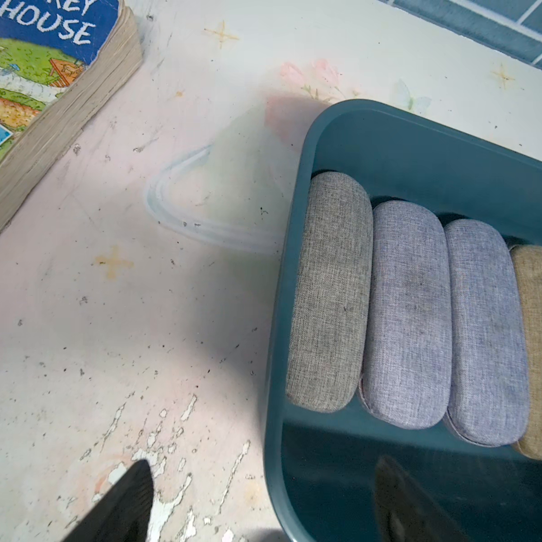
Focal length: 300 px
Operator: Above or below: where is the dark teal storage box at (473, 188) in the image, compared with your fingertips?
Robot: above
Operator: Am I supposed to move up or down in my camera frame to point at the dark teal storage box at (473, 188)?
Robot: up
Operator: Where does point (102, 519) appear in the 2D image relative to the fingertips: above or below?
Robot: below
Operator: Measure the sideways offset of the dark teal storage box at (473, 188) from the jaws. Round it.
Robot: 6 inches right
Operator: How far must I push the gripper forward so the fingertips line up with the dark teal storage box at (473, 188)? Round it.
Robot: 7 inches
